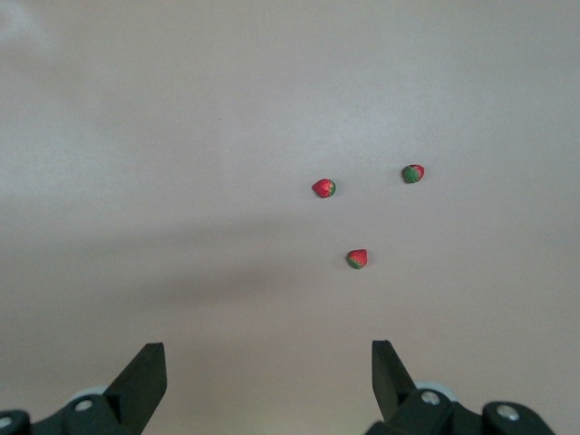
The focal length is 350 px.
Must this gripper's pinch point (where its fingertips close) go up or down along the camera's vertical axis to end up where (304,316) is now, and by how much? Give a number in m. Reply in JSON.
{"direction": "down", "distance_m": 0.122}

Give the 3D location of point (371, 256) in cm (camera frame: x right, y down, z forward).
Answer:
(14.2, 6.8, 63.2)

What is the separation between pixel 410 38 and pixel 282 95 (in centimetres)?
22.9

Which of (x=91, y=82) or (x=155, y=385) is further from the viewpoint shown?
(x=91, y=82)

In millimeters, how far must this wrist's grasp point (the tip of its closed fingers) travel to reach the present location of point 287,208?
464

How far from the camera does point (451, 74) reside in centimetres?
57.9

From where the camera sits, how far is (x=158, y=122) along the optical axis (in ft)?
1.971

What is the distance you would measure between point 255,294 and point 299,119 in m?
0.324

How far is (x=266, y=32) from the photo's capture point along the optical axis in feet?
1.884

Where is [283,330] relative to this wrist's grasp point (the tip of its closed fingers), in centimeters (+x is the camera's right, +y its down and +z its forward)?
(-0.6, 14.9, 49.2)

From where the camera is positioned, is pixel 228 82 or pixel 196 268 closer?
pixel 228 82

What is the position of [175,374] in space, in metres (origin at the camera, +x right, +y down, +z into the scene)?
(-0.226, 0.301, 0.674)

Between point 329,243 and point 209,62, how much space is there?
0.370 meters

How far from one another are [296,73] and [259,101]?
7.6 centimetres

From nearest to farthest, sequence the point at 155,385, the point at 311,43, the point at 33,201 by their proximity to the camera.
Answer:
the point at 155,385
the point at 311,43
the point at 33,201

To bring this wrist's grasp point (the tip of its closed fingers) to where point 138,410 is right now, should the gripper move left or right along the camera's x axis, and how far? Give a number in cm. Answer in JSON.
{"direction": "left", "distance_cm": 4.4}

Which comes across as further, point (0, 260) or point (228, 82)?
point (0, 260)

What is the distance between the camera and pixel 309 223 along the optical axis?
2.049ft

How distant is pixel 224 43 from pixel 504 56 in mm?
463

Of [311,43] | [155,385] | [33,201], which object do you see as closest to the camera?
[155,385]

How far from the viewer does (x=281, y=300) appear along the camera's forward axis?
2.124 ft

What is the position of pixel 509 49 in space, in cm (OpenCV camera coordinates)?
(35.7, -27.8, 57.0)

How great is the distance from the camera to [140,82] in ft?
1.937

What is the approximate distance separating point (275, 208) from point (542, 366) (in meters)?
0.585

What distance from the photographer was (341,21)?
56.9 cm

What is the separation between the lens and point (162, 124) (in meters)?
0.601

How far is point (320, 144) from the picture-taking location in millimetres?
602
